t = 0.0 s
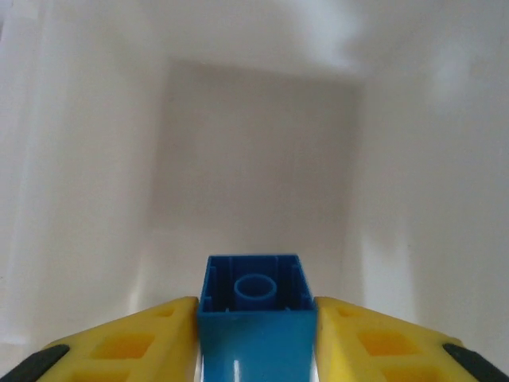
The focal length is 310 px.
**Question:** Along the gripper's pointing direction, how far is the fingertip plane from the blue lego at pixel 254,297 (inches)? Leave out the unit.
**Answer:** 0.2

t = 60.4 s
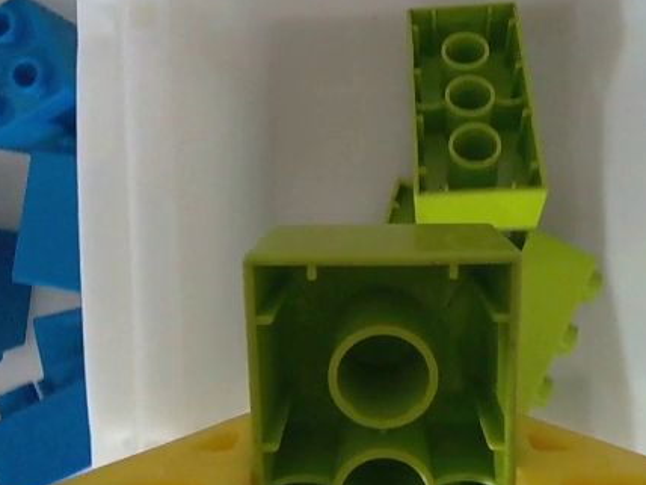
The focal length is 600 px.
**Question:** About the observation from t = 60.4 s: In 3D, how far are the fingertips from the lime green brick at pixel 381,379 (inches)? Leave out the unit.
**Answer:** 0.7

